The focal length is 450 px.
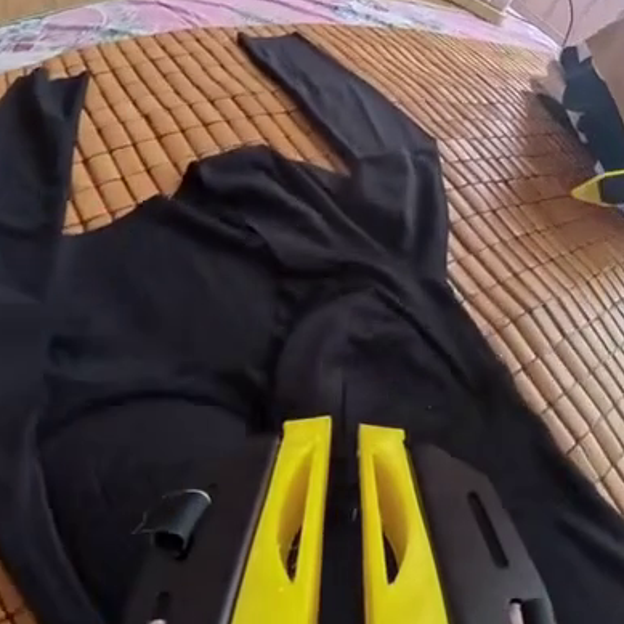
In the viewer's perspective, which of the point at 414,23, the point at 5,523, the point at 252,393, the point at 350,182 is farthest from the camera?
the point at 414,23

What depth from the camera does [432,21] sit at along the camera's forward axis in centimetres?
105.6

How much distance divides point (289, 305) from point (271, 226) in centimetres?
9.9

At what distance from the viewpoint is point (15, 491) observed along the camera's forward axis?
255 millimetres

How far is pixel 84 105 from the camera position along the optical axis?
550 millimetres

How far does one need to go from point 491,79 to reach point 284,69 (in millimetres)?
508

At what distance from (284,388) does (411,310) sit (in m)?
0.157

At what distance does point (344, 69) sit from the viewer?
73.0cm

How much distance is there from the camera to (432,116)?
0.711 metres

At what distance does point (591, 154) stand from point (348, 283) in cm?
71.3

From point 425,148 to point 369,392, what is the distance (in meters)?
0.423

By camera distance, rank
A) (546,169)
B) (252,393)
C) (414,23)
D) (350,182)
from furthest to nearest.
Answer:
(414,23) > (546,169) > (350,182) > (252,393)

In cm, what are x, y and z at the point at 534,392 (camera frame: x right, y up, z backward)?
(23.4, -7.7, -43.2)

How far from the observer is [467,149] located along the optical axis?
67.6 centimetres

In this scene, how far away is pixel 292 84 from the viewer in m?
0.654

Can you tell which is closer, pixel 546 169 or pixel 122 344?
pixel 122 344

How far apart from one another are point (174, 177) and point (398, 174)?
25.6 cm

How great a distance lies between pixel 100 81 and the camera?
1.927 feet

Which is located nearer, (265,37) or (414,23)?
(265,37)

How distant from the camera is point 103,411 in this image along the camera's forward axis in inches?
12.18

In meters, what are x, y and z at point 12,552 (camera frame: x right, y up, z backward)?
(-0.206, -0.145, -0.234)

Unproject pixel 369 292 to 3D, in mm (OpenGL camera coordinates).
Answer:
(55, 19, -437)

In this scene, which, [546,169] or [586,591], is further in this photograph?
[546,169]
